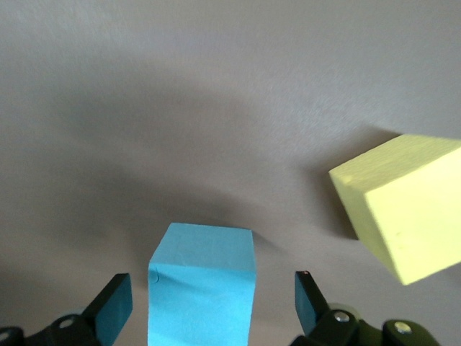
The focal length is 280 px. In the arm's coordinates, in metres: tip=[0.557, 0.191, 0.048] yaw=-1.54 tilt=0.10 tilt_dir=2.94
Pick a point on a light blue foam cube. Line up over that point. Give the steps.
Light blue foam cube: at (202, 285)
Going straight down, the gripper lands at: (213, 275)
Gap right in the picture ~ -0.005 m
Gap up in the picture ~ -0.001 m
Picture right, in the arm's axes = (cos(yaw), sin(yaw)) = (cos(-1.54), sin(-1.54)) = (0.031, -1.000)
Picture up, in the arm's axes = (-sin(yaw), cos(yaw)) = (1.000, 0.031)
Move = gap right * picture right + gap up * picture up = -0.005 * (0.031, -1.000) + (-0.001) * (1.000, 0.031) = (-0.001, 0.005) m
New position = tip + move = (0.557, 0.191) + (-0.001, 0.005) = (0.556, 0.196) m
Distance to move = sqrt((-0.001)**2 + 0.005**2) = 0.005 m
Lined up already (within 0.02 m)? 0.005 < 0.02, so yes
